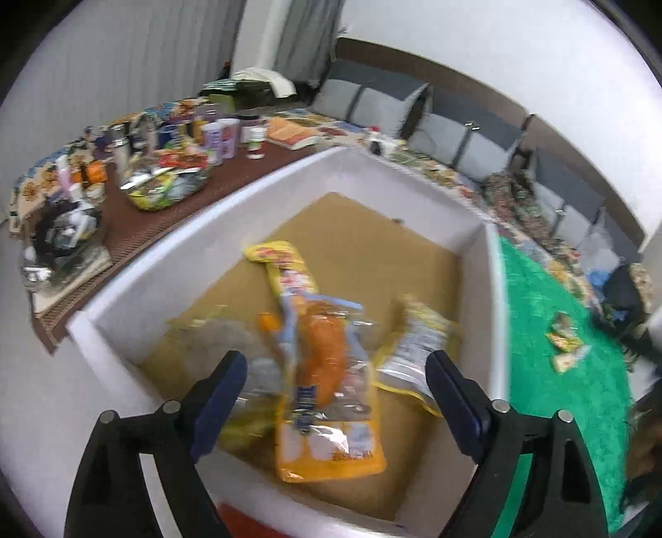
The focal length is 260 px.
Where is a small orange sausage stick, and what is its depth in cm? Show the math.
Location: (322, 331)
Endpoints: (304, 354), (345, 355)
Apparent size = √((345 − 304)² + (355 − 354)²) = 41 px
True size ≈ 3.7 cm
Depth = focal length × true size ÷ apparent size = 260 × 3.7 ÷ 41 = 23.5 cm
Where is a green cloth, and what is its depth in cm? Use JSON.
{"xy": [529, 299], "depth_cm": 43.6}
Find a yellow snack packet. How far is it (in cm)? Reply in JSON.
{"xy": [327, 424], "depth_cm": 17.6}
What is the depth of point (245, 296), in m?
0.288
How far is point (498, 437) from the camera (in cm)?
5.3
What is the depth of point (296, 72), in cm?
125.7
